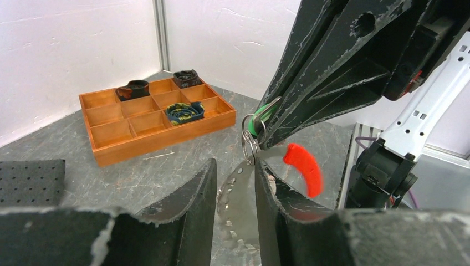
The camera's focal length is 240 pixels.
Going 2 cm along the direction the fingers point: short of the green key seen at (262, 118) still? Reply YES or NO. NO
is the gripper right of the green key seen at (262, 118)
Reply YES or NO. NO
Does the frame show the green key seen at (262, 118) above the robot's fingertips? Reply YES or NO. YES
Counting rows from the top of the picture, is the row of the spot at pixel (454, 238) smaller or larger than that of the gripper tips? larger
